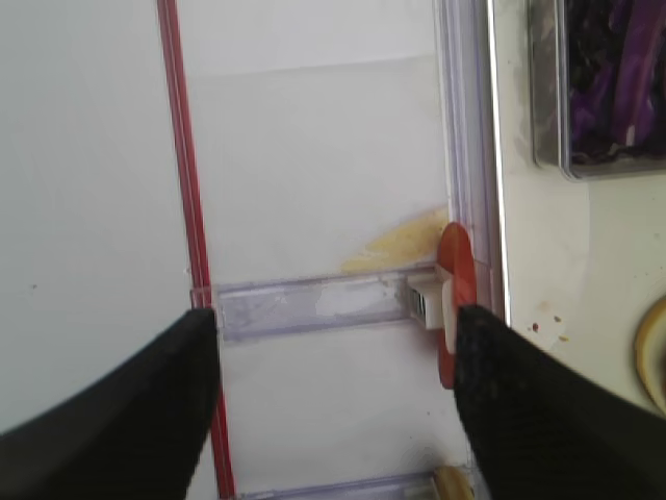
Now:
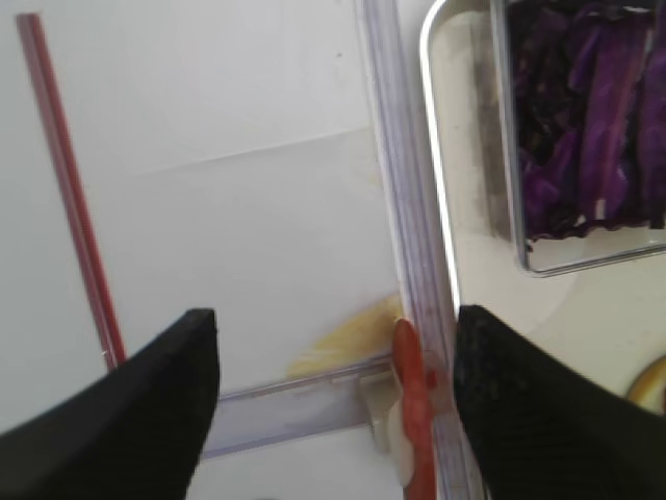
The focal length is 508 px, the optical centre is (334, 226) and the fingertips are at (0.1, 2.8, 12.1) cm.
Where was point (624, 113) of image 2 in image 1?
[654, 51]
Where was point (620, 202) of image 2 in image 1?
[648, 131]
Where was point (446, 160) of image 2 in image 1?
[499, 90]
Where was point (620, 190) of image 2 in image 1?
[648, 119]
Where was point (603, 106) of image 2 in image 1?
[637, 43]
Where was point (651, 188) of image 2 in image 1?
out of view
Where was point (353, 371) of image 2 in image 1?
[400, 271]
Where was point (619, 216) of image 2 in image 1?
[646, 143]
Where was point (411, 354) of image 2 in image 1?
[461, 252]
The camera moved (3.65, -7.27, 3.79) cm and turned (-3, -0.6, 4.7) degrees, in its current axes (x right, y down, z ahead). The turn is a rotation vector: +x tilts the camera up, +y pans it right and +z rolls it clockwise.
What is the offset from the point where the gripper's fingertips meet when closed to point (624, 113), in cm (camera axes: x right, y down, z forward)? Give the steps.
Same point in image 1: (654, 51)
Lens distortion: small
Corrected for the turn = (654, 51) rotated by (3, 0.6, -4.7) degrees = (651, -7)
Disparity in y = -7 - 113 = -120 px
Pixels from centre = -7 - 226 = -233 px
Depth = (focal length · move down - pixels from centre · move ahead) / disparity = (508 · (-7.27) - (-233) · 3.79) / (-120) = (-3693.16 - (-883.07)) / (-120) = -2810.09 / (-120) = 23.4 cm
Right of the camera ≈ 13.2 cm
Down from the camera ≈ -5.1 cm
From the fingertips = (right, down, depth) - fingertips = (13.2, -5.1, 23.4) - (0.1, 2.8, 12.1) = (13.1, -7.9, 11.3) cm
Would the fingertips close on that exact spot? no
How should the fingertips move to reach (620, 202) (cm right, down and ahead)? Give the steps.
Same point in image 1: (648, 131)
Lens distortion: small
Corrected for the turn = (648, 131) rotated by (3, 0.6, -4.7) degrees = (649, 76)
Disparity in y = 76 - 202 = -126 px
Pixels from centre = 76 - 226 = -150 px
Depth = (focal length · move down - pixels from centre · move ahead) / disparity = (508 · (-7.27) - (-150) · 3.79) / (-126) = (-3693.16 - (-568.5)) / (-126) = -3124.66 / (-126) = 24.8 cm
Right of the camera ≈ 13.8 cm
Down from the camera ≈ -1.1 cm
From the fingertips = (right, down, depth) - fingertips = (13.8, -1.1, 24.8) - (0.1, 2.8, 12.1) = (13.7, -3.9, 12.7) cm
Would the fingertips close on that exact spot? no
